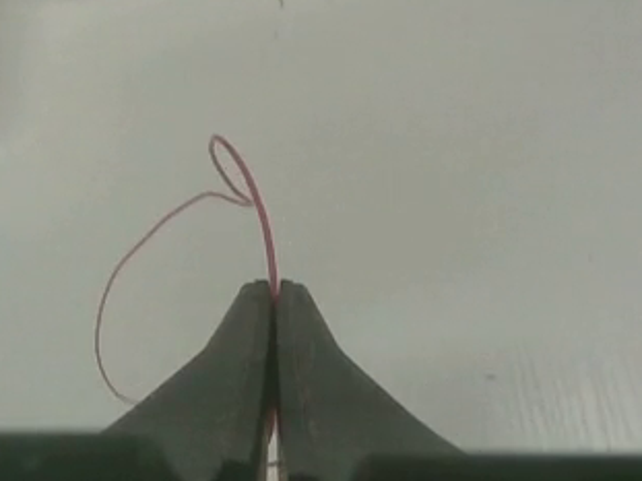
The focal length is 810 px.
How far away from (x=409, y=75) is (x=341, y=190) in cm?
7.5

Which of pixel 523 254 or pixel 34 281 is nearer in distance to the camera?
pixel 523 254

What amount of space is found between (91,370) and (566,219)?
0.26 m

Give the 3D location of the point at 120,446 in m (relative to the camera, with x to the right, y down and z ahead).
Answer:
(-0.008, 0.009, 0.034)

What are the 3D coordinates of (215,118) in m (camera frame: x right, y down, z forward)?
(-0.060, -0.069, 0.453)

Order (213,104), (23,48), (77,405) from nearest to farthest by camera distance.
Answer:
(77,405)
(213,104)
(23,48)

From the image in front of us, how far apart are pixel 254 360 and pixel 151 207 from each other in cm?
35.4

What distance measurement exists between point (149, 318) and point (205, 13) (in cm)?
18.3

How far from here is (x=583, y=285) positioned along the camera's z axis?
398mm

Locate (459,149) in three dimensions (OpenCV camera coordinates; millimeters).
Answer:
(72, -48, 425)

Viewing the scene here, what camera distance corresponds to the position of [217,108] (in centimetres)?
45.4

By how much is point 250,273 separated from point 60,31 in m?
0.20

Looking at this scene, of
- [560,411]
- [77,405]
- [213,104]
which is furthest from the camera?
[213,104]

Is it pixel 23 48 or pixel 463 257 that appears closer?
pixel 463 257

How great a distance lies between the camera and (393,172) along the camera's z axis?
42.8 centimetres

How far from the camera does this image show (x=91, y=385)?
0.43m

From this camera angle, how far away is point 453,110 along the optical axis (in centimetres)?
43.1

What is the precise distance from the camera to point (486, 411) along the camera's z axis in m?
0.39

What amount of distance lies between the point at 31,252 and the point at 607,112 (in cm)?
32.2

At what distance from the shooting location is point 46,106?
1.555 ft

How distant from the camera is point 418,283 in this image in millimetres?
411

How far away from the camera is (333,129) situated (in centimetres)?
43.9

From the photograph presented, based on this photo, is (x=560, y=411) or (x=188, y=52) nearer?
(x=560, y=411)
